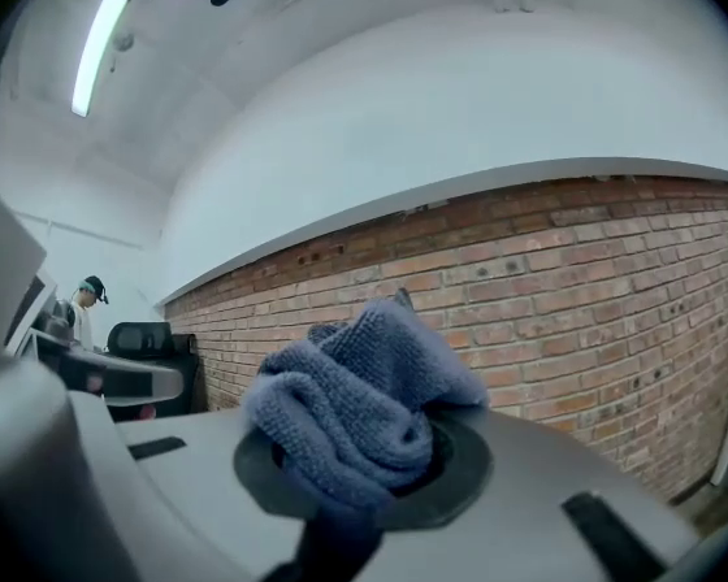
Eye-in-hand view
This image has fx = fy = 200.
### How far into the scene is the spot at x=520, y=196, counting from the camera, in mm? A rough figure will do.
471 millimeters

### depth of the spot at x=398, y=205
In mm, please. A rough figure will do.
559 millimeters

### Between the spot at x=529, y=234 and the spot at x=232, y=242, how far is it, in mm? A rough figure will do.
1174 millimeters

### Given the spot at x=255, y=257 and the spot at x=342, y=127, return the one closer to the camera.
the spot at x=342, y=127

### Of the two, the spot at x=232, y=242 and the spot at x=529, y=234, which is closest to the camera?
the spot at x=529, y=234

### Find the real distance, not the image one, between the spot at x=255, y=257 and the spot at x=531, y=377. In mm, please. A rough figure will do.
1115 millimeters

